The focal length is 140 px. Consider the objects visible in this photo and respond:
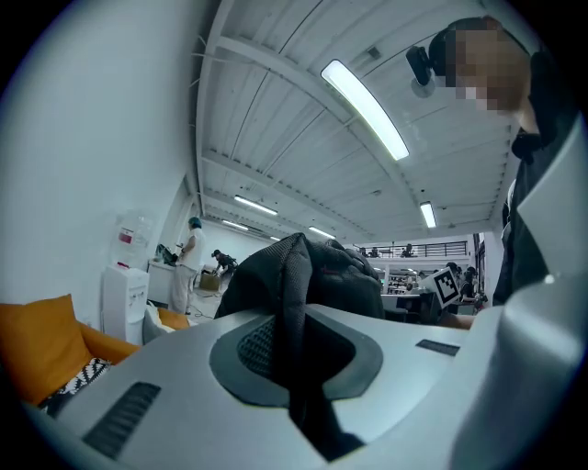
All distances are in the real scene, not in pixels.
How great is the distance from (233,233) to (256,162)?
10.763 ft

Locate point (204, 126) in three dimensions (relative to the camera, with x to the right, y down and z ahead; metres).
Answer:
(-1.216, -1.566, 1.502)

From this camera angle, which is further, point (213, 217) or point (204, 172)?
point (213, 217)

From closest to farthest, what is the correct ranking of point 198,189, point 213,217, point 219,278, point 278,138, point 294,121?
point 294,121 → point 278,138 → point 198,189 → point 219,278 → point 213,217

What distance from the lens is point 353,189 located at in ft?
8.241

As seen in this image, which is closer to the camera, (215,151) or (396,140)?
(396,140)

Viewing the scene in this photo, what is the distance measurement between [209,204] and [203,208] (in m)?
0.273

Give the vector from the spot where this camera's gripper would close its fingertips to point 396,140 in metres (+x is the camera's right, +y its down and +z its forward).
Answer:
(1.024, -0.965, 0.881)

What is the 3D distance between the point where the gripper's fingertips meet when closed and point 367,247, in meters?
5.252

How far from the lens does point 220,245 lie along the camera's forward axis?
15.530ft

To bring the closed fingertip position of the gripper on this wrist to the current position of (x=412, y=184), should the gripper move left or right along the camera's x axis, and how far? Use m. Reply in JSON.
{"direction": "right", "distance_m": 2.068}

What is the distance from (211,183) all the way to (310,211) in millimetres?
2830

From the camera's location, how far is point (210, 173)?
2844mm

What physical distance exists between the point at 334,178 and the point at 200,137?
7.480 feet

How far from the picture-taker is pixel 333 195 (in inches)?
112.84

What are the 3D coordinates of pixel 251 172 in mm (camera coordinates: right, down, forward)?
(-731, -1214, 2489)

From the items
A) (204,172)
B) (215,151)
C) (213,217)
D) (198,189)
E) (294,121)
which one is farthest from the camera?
(213,217)

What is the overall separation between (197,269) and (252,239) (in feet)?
11.236

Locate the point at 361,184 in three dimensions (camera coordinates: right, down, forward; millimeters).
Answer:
(1308, -930, 2276)

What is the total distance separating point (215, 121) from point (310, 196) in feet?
7.799

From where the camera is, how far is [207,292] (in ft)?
12.101

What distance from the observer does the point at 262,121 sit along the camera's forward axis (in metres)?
1.488

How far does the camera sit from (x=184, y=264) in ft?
5.386

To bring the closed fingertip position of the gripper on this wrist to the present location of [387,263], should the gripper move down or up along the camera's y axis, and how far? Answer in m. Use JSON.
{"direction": "down", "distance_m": 0.862}

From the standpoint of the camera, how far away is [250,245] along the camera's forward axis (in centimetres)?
518.6

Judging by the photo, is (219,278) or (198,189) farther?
(219,278)

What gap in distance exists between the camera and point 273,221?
4.616 meters
